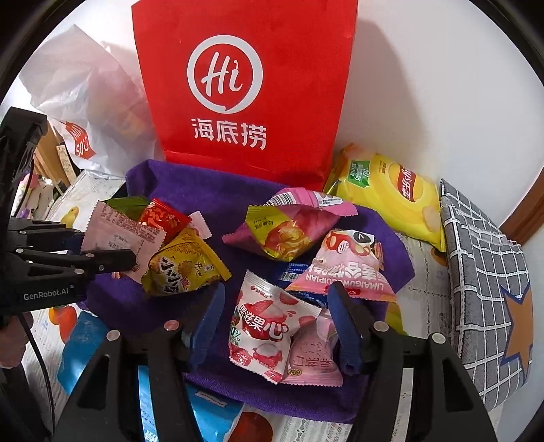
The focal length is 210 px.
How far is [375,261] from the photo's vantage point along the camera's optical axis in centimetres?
15.2

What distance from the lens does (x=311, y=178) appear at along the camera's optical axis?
0.214m

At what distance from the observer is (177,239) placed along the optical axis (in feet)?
0.586

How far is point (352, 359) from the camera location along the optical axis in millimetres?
67

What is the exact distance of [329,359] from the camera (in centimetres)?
13.4

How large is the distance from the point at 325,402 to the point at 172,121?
320mm

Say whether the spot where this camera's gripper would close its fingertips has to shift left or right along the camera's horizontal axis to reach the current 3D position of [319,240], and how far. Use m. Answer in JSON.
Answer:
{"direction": "right", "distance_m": 0.039}

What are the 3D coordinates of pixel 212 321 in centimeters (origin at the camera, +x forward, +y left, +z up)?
(8.6, 2.9, -4.1)

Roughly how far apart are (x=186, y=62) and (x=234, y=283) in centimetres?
22.8

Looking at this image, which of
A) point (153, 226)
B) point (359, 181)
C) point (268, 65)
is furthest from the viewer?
point (359, 181)

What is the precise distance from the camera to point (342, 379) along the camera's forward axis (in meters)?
0.129

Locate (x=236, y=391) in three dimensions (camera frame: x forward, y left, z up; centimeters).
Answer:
(11.4, 2.8, -11.2)

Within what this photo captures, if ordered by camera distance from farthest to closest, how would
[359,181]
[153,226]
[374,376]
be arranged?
[359,181]
[153,226]
[374,376]

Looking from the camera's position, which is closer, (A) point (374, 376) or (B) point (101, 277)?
(A) point (374, 376)

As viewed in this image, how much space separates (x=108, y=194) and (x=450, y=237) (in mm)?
500

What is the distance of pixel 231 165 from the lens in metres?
0.234

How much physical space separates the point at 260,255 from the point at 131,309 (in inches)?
5.97

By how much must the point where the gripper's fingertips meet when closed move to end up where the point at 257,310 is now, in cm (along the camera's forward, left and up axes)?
(2.2, 1.5, -2.3)

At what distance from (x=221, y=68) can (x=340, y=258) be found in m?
0.194

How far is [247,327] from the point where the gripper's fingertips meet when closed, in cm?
4.4

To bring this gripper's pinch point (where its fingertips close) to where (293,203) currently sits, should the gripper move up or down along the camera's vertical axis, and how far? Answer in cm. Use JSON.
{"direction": "up", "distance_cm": 5.9}

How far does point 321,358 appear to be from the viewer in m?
0.135

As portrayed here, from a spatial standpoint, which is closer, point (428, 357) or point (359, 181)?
point (428, 357)

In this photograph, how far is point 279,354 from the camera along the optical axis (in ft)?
0.441

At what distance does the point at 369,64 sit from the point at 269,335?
32.5cm

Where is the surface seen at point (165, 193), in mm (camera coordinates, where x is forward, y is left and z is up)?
(260, 155, 53)

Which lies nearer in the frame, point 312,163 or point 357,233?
point 357,233
